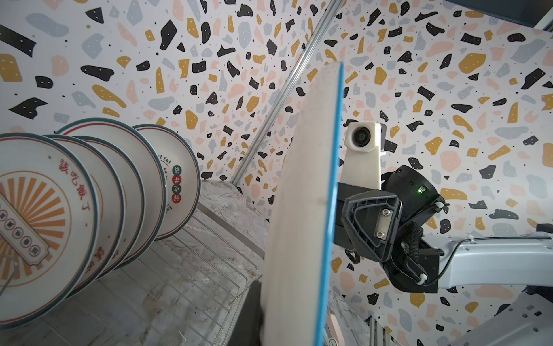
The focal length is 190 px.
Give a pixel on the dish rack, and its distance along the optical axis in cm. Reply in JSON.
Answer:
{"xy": [191, 263], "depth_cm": 40.7}

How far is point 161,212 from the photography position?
0.879 feet

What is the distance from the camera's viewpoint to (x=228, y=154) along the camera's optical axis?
32.43 inches

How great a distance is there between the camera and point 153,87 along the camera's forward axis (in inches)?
18.88

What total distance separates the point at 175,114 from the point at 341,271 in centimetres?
74.9

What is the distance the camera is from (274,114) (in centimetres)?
85.6

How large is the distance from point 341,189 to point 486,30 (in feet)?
2.704

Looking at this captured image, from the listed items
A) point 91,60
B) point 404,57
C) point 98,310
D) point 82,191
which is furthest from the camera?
point 404,57

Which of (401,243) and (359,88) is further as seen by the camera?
(359,88)

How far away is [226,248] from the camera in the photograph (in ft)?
1.683

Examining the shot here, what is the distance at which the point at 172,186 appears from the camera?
369mm

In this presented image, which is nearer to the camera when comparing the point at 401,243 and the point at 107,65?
the point at 401,243

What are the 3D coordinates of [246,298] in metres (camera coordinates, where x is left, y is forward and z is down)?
(0.011, 0.080, 0.045)

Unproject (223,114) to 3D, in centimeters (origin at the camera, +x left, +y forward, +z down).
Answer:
(17.5, 68.5, -22.3)

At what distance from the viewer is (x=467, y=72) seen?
61.7 cm

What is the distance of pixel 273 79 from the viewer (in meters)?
0.763

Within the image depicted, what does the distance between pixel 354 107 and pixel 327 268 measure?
809 mm

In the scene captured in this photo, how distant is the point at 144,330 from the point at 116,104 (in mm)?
440
